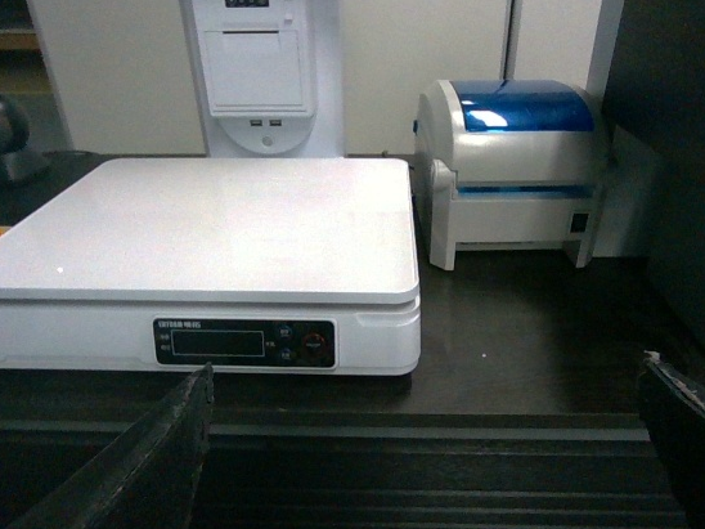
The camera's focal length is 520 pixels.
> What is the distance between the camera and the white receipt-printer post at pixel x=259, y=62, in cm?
59.5 centimeters
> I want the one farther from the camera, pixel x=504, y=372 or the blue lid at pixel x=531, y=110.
the blue lid at pixel x=531, y=110
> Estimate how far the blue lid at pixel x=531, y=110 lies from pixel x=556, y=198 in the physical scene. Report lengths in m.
0.090 meters
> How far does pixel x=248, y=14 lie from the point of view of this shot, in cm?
57.1 centimeters
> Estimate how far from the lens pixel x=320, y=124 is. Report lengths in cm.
66.1 centimeters
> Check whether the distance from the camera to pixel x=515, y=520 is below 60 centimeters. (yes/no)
yes
